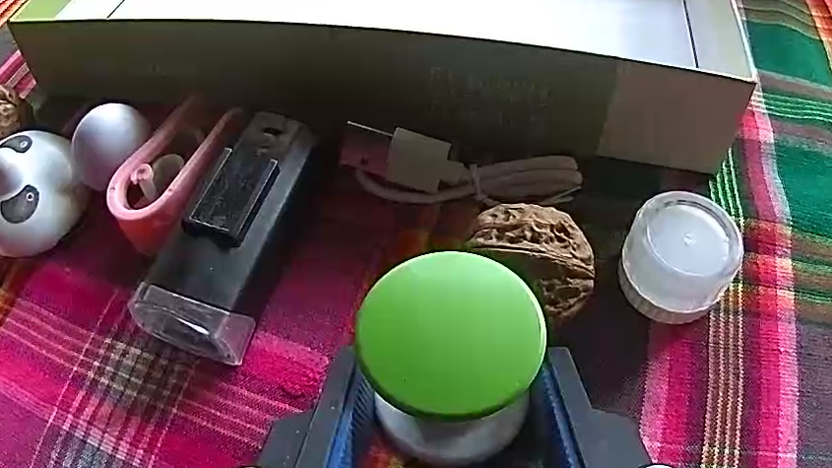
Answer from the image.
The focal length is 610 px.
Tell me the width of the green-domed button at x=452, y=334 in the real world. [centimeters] Approx. 3.3 centimeters
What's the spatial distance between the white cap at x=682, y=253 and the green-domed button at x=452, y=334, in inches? Approx. 2.3 inches
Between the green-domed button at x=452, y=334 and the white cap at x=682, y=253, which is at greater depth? The white cap
